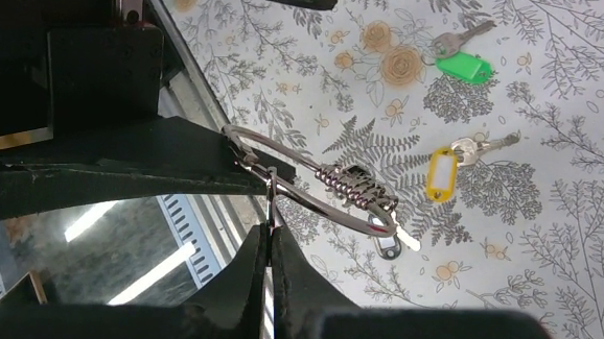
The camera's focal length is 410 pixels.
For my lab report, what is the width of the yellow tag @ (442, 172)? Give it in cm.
Approx. 2.3 cm.
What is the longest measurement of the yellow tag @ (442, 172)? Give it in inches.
Approx. 1.9 in.
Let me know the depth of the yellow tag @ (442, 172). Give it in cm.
Approx. 36.1 cm.
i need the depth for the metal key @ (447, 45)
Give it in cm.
Approx. 36.6 cm.
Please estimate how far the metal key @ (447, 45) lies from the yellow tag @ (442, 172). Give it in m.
Approx. 0.115 m.
